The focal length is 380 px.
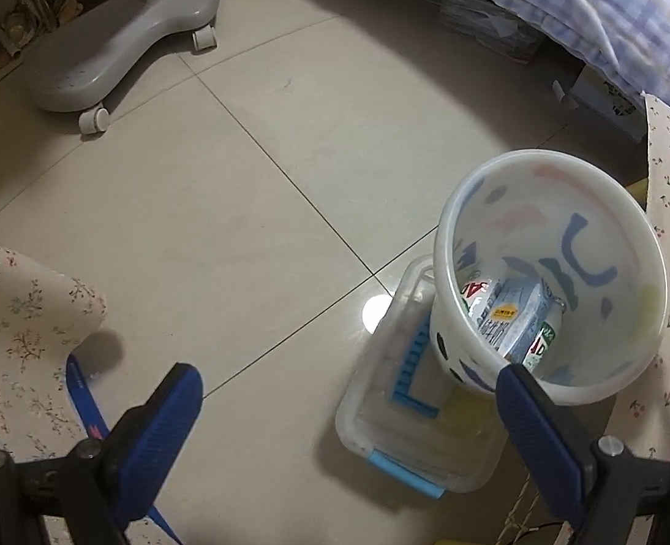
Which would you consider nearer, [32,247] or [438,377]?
[438,377]

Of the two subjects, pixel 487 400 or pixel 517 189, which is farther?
pixel 487 400

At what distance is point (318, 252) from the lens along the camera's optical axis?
0.555 meters

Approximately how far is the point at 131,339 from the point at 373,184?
1.476 ft

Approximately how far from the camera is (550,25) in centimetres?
45.3

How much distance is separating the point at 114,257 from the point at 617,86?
875 millimetres

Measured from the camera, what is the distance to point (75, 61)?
0.593m

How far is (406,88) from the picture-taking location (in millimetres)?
701

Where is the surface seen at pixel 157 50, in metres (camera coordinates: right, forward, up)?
(-0.449, 0.748, 0.549)

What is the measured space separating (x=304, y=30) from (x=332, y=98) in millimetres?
271

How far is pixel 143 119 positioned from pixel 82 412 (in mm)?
561

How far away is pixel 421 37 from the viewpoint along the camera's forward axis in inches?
30.72

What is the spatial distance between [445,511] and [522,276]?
0.329m

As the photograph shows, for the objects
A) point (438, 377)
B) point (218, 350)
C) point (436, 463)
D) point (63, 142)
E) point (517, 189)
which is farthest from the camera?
point (63, 142)

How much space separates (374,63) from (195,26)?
0.430m

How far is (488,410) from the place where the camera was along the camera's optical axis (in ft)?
1.180

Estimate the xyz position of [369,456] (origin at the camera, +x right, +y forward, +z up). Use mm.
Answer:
(32, 335, -179)

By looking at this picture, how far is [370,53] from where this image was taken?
2.437 ft

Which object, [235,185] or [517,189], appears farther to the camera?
[235,185]

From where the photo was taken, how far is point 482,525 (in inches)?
16.18

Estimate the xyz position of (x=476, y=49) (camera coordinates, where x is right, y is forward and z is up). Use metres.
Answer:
(0.349, 0.777, 0.558)

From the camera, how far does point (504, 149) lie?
65.1 centimetres

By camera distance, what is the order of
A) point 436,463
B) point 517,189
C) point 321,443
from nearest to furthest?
point 517,189 → point 436,463 → point 321,443
